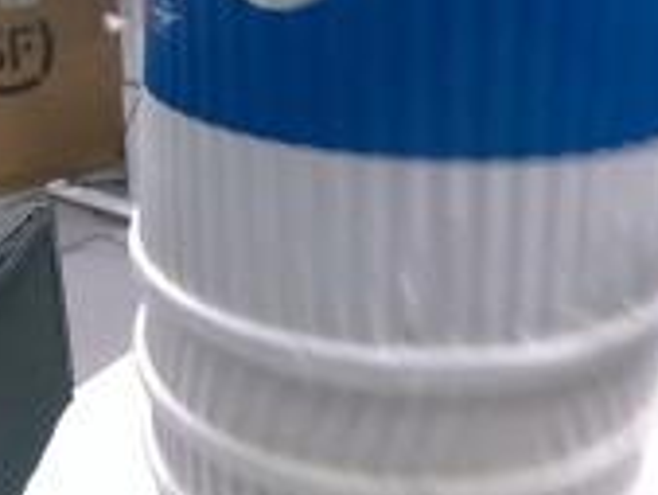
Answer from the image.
Operator: If I'm looking through this camera, how far away is the surface at column 48, row 360, in cm?
Robot: approx. 9.5 centimetres
Operator: Find the distance between the surface at column 134, row 1 and the camera. (Unit: cm)
Robot: approx. 207.1 centimetres
Operator: Quick one: the surface at column 621, row 383 nearer the lens than the surface at column 367, row 13?
Robot: no
Operator: Tell me: the surface at column 110, row 263 or the surface at column 449, row 130, which is nearer the camera?
Robot: the surface at column 449, row 130
Operator: What's the range from the camera to the surface at column 554, row 481, in cm?
Robot: approx. 9.5 centimetres
Operator: If I drew a straight line from the surface at column 449, row 130 to the surface at column 110, row 263, how long would it be, in cm?
Robot: approx. 211.6 centimetres
Operator: Say how far the surface at column 621, row 383 is from the surface at column 554, row 481. (Unit: cm)
Robot: approx. 1.3 centimetres
